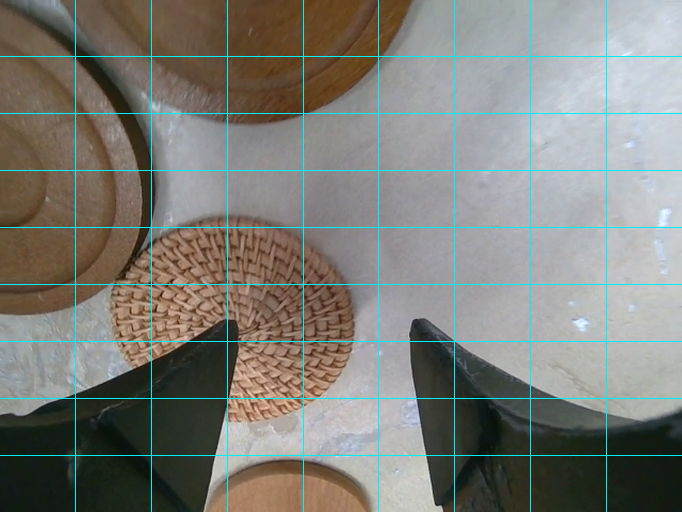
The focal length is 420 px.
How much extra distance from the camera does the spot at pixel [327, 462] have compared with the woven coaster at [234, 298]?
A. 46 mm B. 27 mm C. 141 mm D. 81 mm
A. 46 mm
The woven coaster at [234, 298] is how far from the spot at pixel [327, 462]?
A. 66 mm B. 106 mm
B. 106 mm
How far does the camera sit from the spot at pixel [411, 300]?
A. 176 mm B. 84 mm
A. 176 mm
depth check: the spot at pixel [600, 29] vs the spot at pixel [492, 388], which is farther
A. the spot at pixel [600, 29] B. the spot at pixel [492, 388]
A. the spot at pixel [600, 29]
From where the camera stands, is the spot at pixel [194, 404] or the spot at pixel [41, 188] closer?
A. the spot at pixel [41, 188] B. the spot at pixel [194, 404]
B. the spot at pixel [194, 404]
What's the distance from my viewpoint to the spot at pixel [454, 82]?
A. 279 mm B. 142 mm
B. 142 mm
